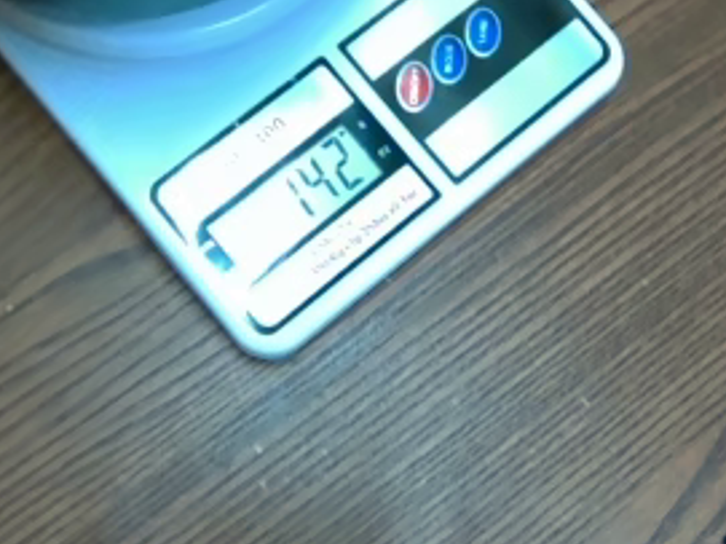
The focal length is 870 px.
The little screen at <330, 178> sits 25.9 cm from the camera.
The camera's distance to point <73, 156> comes out to 27.3 cm.
The camera is separated from point <44, 422> by 25.0 cm.
Seen from the camera, point <293, 234> lies at a depth of 25.4 cm.
Seen from the camera, point <419, 515> lies at a depth of 25.2 cm.
